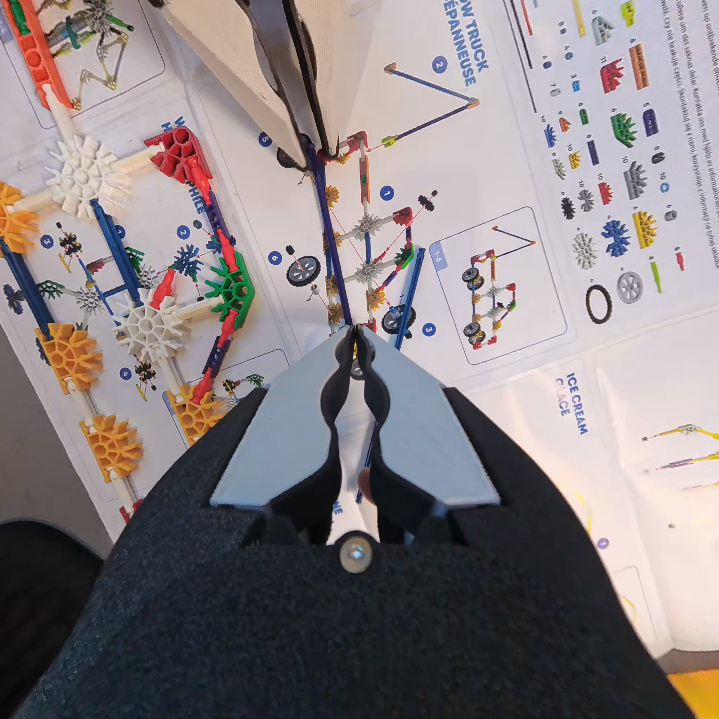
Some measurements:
Query: Distance of the spot at pixel (x=710, y=334) from the lens?
Result: 150 millimetres
Query: Please tell me the depth of the spot at pixel (x=527, y=206) as seen from the camera.
Result: 147 millimetres
Query: Can you tell how far the spot at pixel (x=47, y=18) is from the camera?
Result: 143 millimetres
Query: how far the spot at pixel (x=572, y=236) from the spot at pixel (x=47, y=18)
Result: 271 millimetres
Query: Let me know the depth of the spot at pixel (x=572, y=236).
Result: 147 millimetres
Query: Is the spot at pixel (x=244, y=340) in front of the spot at pixel (x=455, y=604), as seen from the camera? Write 1 for yes and 0 for no.
Result: 0
Query: Find the depth of the spot at pixel (x=272, y=22).
Result: 139 millimetres
